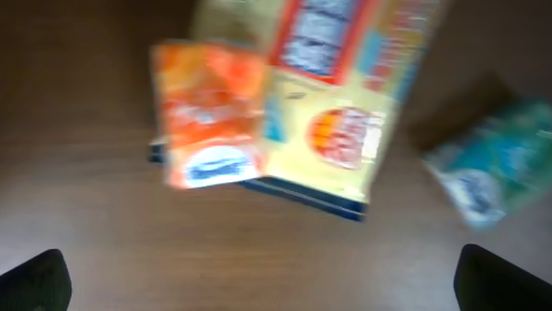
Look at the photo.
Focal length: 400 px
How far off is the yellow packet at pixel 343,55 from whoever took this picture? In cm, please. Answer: 21.2
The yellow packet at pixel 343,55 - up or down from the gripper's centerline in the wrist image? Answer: up
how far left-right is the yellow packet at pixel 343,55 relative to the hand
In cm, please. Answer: 4.2 right
